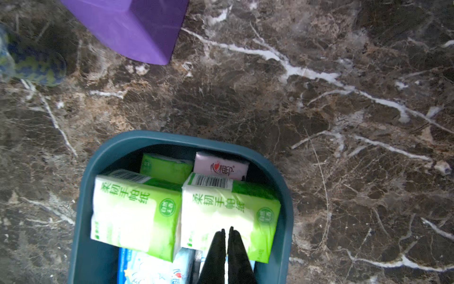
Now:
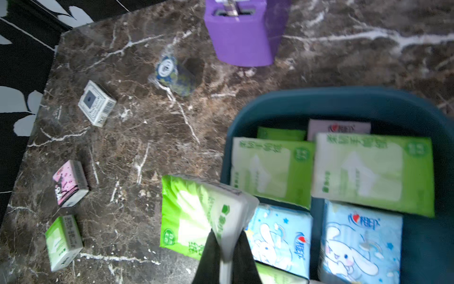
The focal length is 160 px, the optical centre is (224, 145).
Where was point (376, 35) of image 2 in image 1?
[270, 57]
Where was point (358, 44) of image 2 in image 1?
[255, 62]
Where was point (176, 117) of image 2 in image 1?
[40, 116]
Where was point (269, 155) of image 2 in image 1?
[134, 206]
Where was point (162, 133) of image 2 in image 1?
[18, 137]
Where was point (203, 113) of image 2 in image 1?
[80, 115]
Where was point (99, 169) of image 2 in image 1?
out of view
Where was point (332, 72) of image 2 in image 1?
[228, 89]
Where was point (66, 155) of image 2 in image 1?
out of view
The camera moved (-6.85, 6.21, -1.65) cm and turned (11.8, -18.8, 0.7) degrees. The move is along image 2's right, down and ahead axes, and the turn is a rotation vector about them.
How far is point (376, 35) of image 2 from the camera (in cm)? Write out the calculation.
Same point in image 1: (270, 57)
Lens distortion: small, but non-square pixels can throw off triangulation
Depth ≈ 18.7 cm
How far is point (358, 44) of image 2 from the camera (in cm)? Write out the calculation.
Same point in image 1: (255, 62)
Lens distortion: small, but non-square pixels can throw off triangulation
Depth ≈ 19.2 cm
